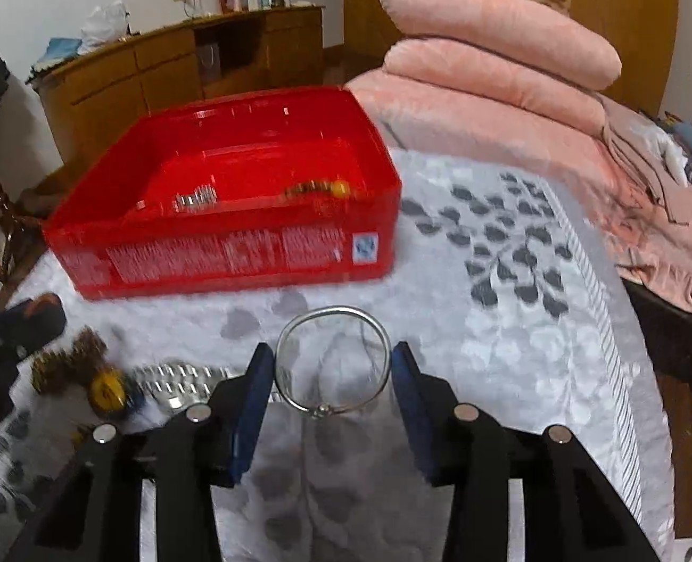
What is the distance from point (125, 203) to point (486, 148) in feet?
2.052

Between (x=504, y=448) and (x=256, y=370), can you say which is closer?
(x=504, y=448)

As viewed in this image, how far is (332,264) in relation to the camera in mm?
200

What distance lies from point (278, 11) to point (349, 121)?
6.940 ft

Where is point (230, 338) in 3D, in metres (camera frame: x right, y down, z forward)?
(-0.069, 0.035, 0.185)

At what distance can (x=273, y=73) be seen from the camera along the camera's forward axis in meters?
1.880

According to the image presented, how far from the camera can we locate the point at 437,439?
2.80 inches

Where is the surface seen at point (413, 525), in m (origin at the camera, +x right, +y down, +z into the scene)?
(0.032, 0.113, 0.118)

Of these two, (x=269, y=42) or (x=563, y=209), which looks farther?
(x=269, y=42)

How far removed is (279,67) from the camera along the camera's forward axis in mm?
1907

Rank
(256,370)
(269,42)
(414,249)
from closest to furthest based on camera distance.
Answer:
(256,370), (414,249), (269,42)

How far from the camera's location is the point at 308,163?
0.325 metres

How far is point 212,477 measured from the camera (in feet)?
0.203

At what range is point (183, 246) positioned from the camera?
172 millimetres

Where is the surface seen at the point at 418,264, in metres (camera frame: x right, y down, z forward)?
(0.051, -0.011, 0.228)

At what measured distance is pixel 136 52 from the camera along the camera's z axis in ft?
3.231

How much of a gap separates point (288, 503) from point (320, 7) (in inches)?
115.32

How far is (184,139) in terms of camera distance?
0.326 metres

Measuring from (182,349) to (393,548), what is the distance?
16.0cm

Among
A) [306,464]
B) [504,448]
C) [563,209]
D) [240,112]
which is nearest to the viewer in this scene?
[504,448]

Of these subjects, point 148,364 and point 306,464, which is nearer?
point 306,464

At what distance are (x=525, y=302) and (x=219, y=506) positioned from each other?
0.224 meters

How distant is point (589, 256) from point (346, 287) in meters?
0.223
